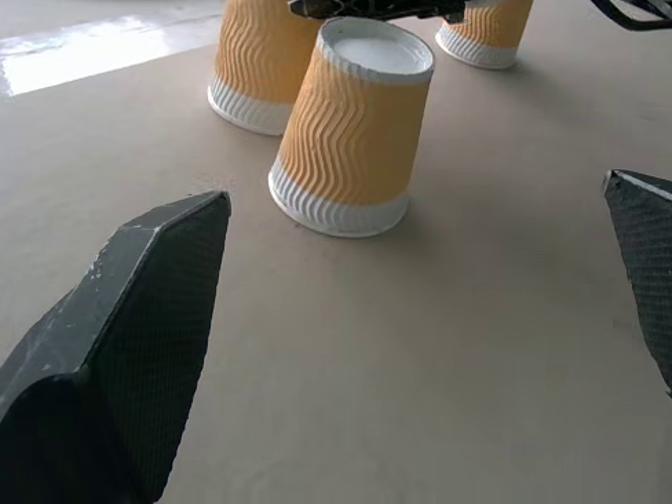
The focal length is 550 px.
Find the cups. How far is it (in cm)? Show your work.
Pixel: (353, 127)
Edges: (329, 234), (371, 19)
Size in the image = √((371 − 329)² + (234 − 19)²) = 219 px
Real size ≈ 10.0 cm
Depth = focal length × real size ÷ size in the image = 550 × 10.0 ÷ 219 = 25.1 cm
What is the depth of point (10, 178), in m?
0.228
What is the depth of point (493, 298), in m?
0.246
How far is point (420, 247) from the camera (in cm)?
25.9
